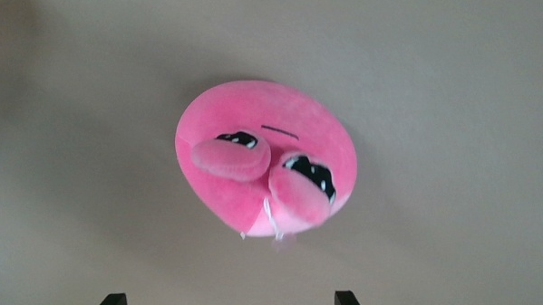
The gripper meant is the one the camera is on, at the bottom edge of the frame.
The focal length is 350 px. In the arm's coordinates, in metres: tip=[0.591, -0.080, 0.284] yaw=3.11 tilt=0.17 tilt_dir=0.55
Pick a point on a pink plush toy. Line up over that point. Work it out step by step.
Pink plush toy: pixel (267, 157)
Spot straight below the gripper: (263, 208)
Offset right in the image ≈ 0.006 m
Offset up in the image ≈ 0.046 m
Image right, in the arm's axes = (cos(yaw), sin(yaw)) = (cos(3.11), sin(3.11)) = (-1.000, 0.032)
Image up, in the arm's axes = (-sin(yaw), cos(yaw)) = (-0.032, -1.000)
Move = offset right × image right + offset up × image up = 0.006 × (-1.000, 0.032) + 0.046 × (-0.032, -1.000) = (-0.007, -0.046) m
Goal = tip + move = (0.591, -0.080) + (-0.007, -0.046) = (0.584, -0.126) m
Distance to move = √((-0.007)² + (-0.046)²) = 0.047 m
Already lined up (within 0.02 m)? 0.047 ≥ 0.02, so no
